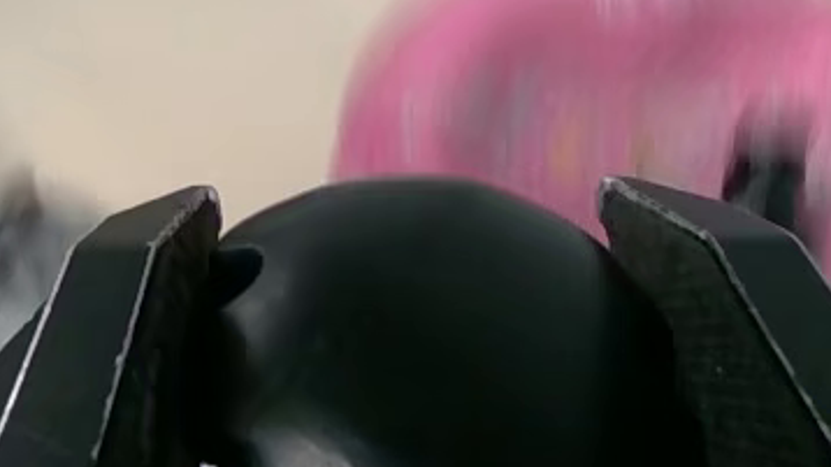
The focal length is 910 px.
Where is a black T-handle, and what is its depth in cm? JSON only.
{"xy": [423, 396], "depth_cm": 7.1}
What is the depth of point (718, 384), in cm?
7.2
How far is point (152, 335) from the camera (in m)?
0.072
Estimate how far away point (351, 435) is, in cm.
7.0
